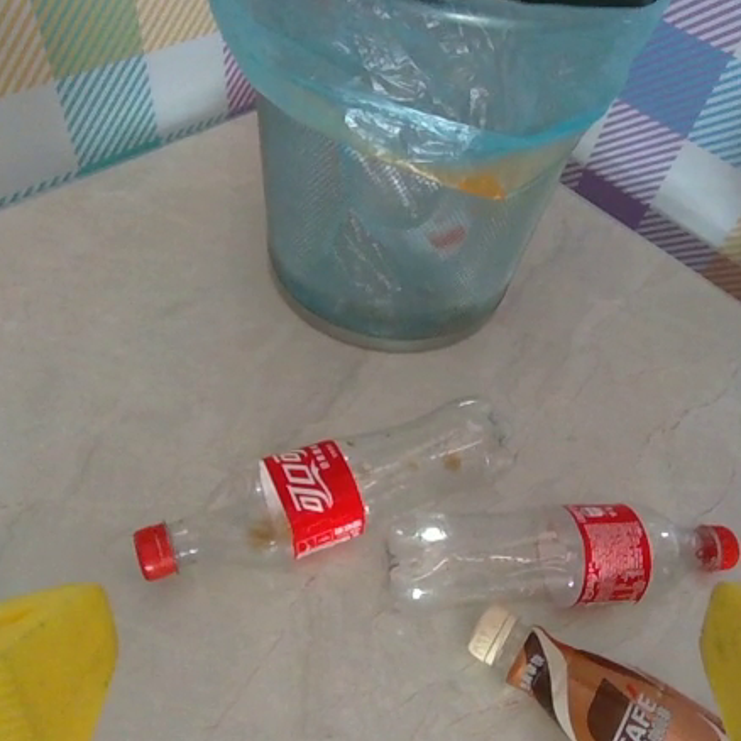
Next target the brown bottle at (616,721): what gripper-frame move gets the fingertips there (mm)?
111 mm right, 244 mm down and 160 mm forward
